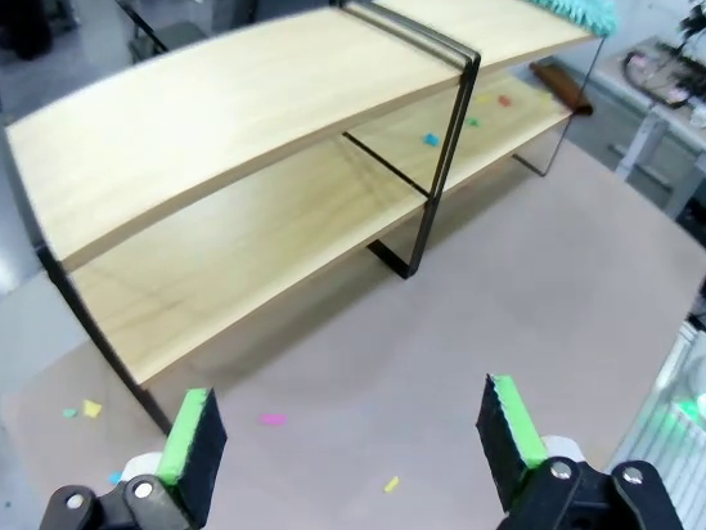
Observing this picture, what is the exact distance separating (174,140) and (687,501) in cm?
96.5

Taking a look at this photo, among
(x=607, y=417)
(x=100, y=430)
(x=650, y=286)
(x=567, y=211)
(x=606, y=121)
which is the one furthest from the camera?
(x=606, y=121)

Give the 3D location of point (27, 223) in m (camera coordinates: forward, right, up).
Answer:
(0.253, -0.213, 0.029)

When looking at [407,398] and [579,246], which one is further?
[579,246]

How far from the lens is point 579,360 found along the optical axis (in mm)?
630

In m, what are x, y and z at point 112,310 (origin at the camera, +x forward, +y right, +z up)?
(0.431, -0.245, -0.045)

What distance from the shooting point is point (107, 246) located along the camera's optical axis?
27.2cm

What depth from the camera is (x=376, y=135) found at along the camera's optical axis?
646mm

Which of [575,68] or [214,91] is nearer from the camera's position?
[214,91]

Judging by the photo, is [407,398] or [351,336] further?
[351,336]

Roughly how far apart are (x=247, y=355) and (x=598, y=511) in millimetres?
548

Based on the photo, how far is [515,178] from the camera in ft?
2.852

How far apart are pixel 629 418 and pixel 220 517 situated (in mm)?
572

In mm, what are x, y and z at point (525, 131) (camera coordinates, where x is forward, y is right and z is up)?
(700, 279, 216)

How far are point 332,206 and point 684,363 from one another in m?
0.815

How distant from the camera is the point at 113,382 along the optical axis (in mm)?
543

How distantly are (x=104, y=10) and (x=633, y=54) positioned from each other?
140.44 inches

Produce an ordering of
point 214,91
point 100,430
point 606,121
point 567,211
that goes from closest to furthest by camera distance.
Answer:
point 214,91 → point 100,430 → point 567,211 → point 606,121

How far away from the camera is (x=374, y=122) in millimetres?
666

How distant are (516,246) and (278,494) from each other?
0.541 m

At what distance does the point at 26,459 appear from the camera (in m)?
0.457

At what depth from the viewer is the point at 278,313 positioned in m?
0.635

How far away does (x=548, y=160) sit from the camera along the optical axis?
925mm
